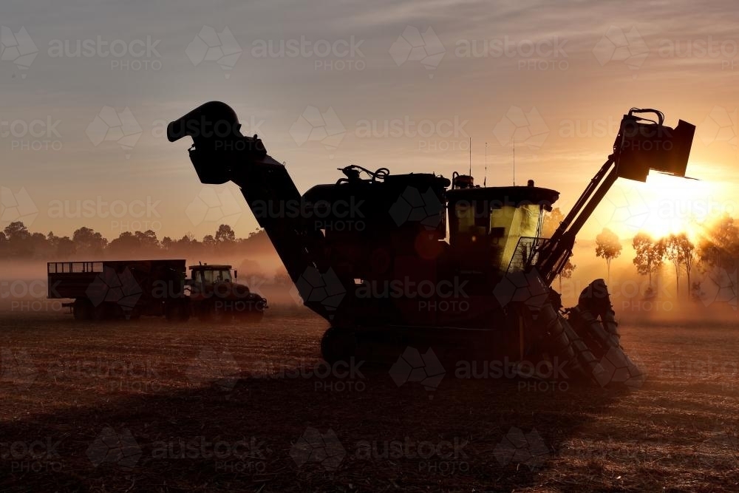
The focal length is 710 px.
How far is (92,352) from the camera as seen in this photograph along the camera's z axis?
21672mm

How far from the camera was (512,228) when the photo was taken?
16.5 meters

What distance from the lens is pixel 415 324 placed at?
16891 mm

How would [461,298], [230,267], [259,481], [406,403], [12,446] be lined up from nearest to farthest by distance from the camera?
[259,481], [12,446], [406,403], [461,298], [230,267]

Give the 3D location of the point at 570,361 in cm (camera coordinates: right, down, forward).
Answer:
(442, 253, 1559)

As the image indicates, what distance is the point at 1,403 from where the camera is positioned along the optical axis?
13.3m

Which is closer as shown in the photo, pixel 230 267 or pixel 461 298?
pixel 461 298

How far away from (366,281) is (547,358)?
470cm

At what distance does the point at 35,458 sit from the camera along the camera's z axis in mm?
9469

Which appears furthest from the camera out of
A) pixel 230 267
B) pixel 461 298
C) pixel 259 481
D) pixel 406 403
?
pixel 230 267

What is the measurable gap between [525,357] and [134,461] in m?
9.30

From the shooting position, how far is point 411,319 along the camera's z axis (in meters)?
16.9

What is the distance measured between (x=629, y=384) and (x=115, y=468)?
1082cm

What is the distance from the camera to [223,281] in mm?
34406

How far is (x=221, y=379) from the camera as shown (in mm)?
16297

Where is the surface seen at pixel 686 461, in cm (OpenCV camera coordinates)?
(416, 283, 930)

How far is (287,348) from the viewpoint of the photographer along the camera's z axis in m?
22.3

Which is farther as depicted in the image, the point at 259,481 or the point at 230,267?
the point at 230,267

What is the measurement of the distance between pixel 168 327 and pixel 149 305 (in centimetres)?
366

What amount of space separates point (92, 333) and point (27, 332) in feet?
10.4

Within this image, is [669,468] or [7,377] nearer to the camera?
[669,468]

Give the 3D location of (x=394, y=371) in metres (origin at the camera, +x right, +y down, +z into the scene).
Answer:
(0.62, 3.02, 17.09)

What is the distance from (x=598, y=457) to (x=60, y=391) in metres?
10.7
